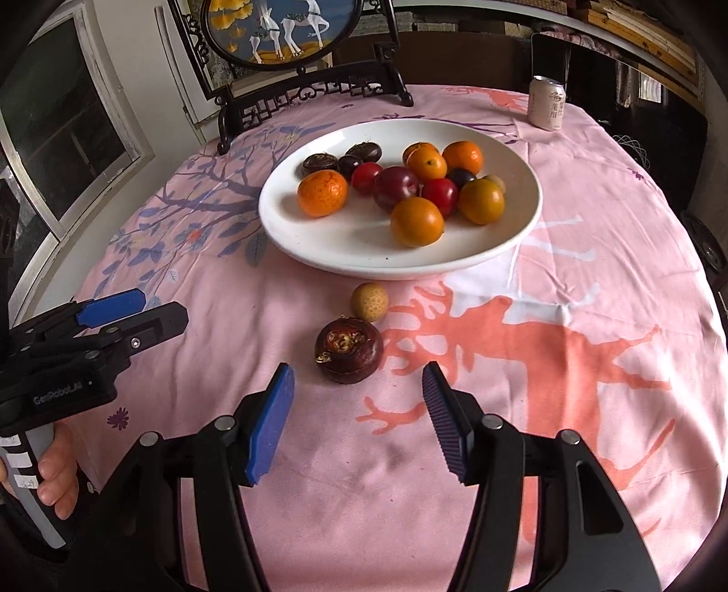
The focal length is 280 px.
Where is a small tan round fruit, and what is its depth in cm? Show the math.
Location: (368, 300)
Edges: (351, 297), (388, 306)
Apparent span = √((388 − 351)² + (306 − 297)²) = 38 px
Real span ≈ 2.4 cm
Distance = focal length × real span / apparent span = 280 × 2.4 / 38 = 17.7 cm
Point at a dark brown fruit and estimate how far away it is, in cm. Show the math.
Location: (349, 349)
Edges: (314, 351), (383, 351)
Apparent span = 383 − 314 = 69 px
Real span ≈ 3.9 cm
Distance = focal length × real span / apparent span = 280 × 3.9 / 69 = 15.8 cm
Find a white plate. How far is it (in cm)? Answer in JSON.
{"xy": [345, 254], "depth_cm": 21.2}
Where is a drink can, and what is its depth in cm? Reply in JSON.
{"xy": [548, 109], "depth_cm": 29.5}
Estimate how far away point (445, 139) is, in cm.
28.1
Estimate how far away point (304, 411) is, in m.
0.15
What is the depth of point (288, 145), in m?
0.38
